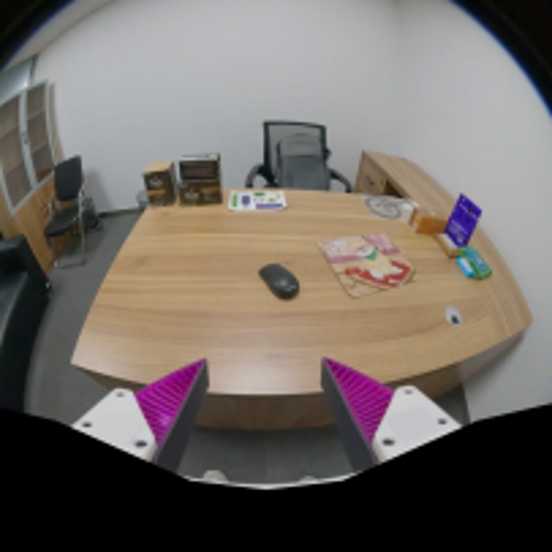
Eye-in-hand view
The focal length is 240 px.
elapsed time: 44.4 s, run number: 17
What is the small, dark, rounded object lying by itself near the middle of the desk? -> It is a computer mouse.
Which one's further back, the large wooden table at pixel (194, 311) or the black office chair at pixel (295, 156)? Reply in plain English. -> Between the black office chair at pixel (295, 156) and the large wooden table at pixel (194, 311), the one that lies farther from the camera is the black office chair.
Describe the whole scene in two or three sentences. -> A wide wooden desk stands in an office with plain white walls, with a few boxes, a colourful mat and other small items on top. Black chairs and a cabinet are visible around the room. Two gripper fingers with bright magenta pads reach in from the bottom of the view.
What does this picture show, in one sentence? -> It shows a gripper facing a wooden office desk with assorted small items on it and a black chair behind it.
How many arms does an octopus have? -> An octopus has eight arms.
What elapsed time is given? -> 44.4 s
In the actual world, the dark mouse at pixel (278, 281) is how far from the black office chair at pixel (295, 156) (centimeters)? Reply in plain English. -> Measured in 3D, the distance from the dark mouse at pixel (278, 281) to the black office chair at pixel (295, 156) is 109.4 cm.
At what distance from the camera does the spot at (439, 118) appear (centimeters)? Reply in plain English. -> The distance from the camera to the spot at (439, 118) is 103.4 cm.
